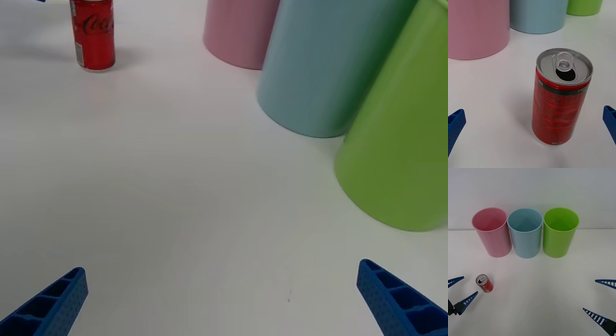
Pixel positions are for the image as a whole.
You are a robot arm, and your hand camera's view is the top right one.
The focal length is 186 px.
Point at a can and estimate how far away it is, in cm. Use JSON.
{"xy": [562, 96], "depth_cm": 16.2}
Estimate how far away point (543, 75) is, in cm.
16.1
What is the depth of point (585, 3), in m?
0.49
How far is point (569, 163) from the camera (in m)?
0.20
